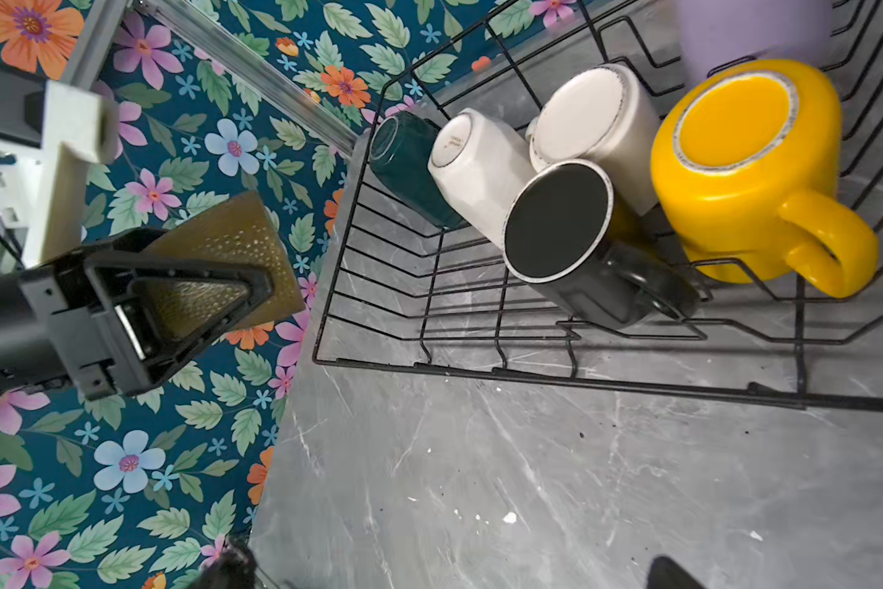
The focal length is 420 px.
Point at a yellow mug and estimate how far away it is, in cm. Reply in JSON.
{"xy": [748, 140], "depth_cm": 19.7}
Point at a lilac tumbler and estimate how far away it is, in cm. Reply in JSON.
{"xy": [736, 19], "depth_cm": 25.2}
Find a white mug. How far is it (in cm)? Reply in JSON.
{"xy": [480, 166], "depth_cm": 32.6}
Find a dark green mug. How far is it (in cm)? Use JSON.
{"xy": [402, 145], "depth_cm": 41.0}
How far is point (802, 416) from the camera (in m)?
0.25
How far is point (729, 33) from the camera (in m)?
0.26
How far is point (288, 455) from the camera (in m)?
0.66
